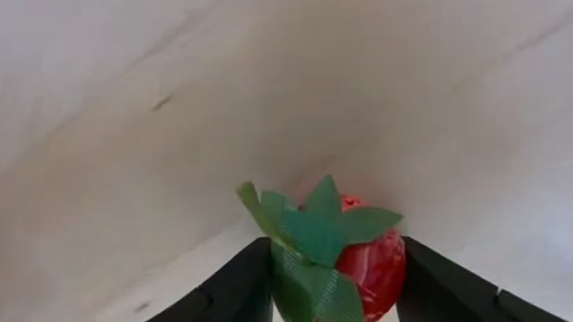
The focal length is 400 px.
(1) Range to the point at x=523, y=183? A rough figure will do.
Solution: 4 inches.
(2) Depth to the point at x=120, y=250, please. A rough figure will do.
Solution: 5 inches.
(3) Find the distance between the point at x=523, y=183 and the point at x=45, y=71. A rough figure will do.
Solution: 5 inches.
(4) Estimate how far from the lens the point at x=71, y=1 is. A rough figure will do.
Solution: 4 inches.
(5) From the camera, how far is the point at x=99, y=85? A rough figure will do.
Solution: 4 inches.
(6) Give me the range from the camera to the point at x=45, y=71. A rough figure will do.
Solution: 4 inches.
